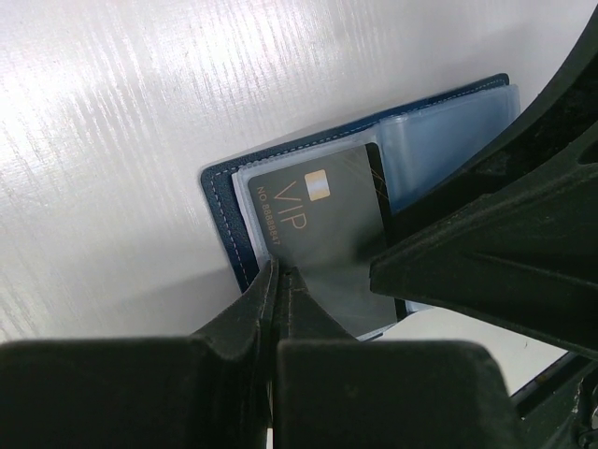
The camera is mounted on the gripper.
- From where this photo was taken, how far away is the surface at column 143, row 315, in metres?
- 0.138 m.
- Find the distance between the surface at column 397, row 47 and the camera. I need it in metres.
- 0.157 m.
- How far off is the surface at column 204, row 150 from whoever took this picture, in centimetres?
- 13.3 cm.
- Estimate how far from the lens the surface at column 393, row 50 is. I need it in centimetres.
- 15.7 cm.
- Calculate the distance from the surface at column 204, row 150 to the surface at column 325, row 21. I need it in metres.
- 0.069 m.
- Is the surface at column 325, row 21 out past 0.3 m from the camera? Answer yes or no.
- No.
